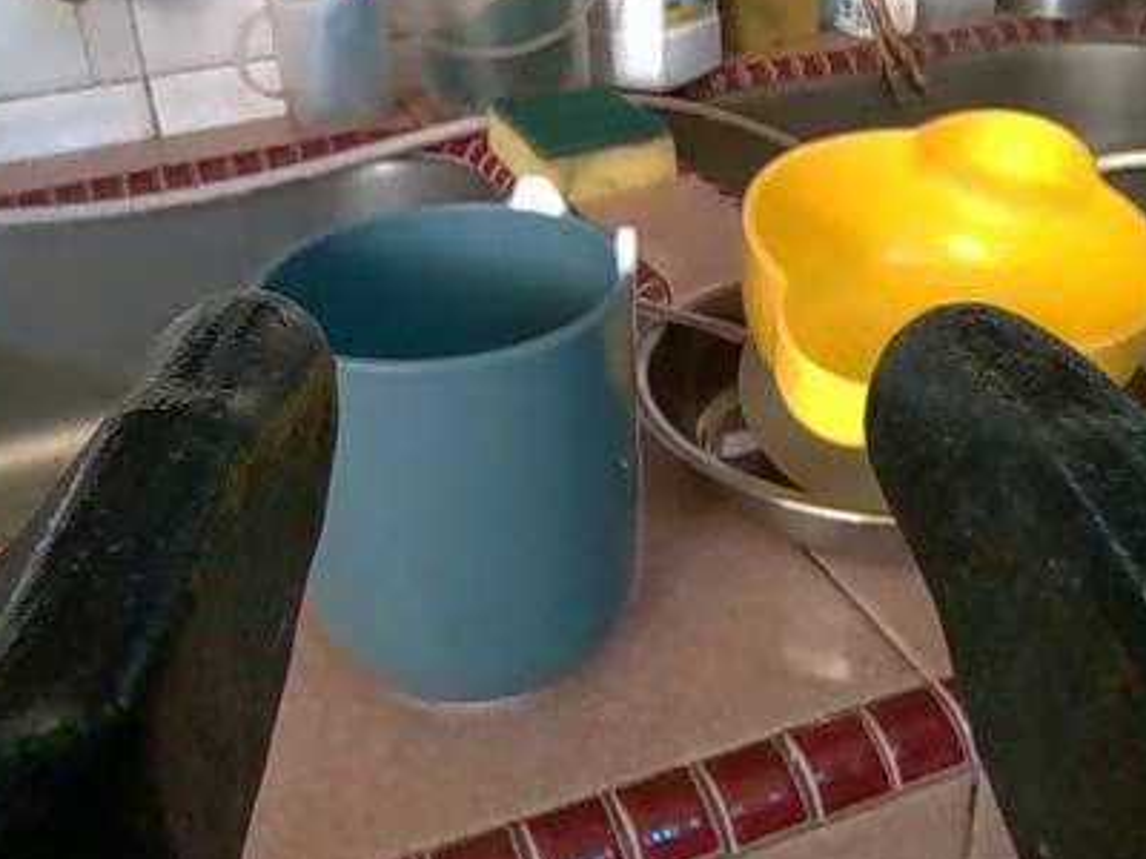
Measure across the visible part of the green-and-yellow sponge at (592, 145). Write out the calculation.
True size ≈ 8.4 cm
Endpoints: (500, 157), (668, 136)
Size in the image = √((668 - 500)² + (157 - 136)²) = 169 px
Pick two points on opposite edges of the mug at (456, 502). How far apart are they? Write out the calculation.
True size ≈ 11.6 cm
Endpoints: (445, 208), (465, 700)
Size in the image = √((465 - 445)² + (700 - 208)²) = 492 px
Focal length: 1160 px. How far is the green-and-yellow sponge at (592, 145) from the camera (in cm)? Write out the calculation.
Depth = focal length · true size / size in the image = 1160 · 8.4 / 169 = 57.7 cm
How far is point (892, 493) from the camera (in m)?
0.103
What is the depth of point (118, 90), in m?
0.686
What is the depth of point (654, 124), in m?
0.560
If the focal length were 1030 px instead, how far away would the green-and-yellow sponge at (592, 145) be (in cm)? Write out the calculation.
Depth = focal length · true size / size in the image = 1030 · 8.4 / 169 = 51.2 cm
